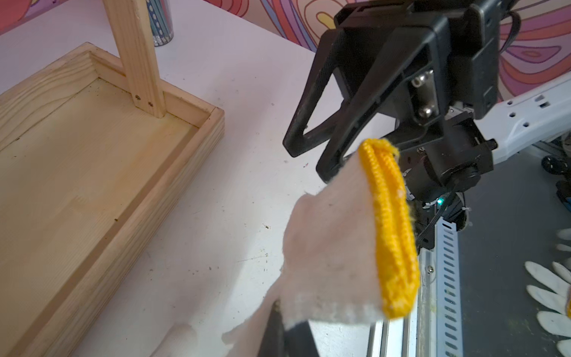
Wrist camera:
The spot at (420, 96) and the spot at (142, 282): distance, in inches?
Best guess: 12.8 in.
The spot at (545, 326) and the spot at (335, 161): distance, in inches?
Best guess: 19.2 in.
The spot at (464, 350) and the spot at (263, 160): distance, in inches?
Best guess: 14.8 in.
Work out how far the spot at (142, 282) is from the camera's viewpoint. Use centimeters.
Around 29.5 cm.
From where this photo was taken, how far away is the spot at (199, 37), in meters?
That's 0.526 m.
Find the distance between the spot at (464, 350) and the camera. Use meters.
It's about 0.343 m away.
